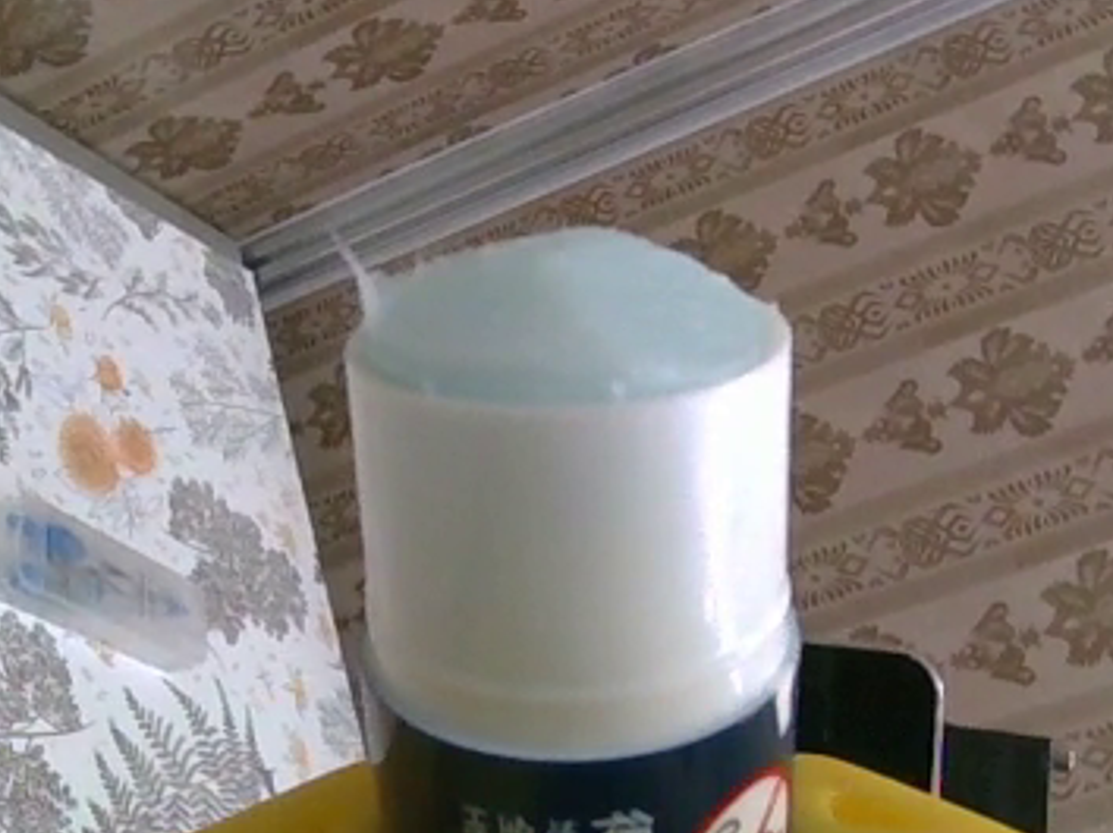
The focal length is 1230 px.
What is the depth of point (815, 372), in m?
0.764
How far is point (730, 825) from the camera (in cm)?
6.5
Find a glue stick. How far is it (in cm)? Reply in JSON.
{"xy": [570, 394], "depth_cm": 5.7}
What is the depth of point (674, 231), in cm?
81.4
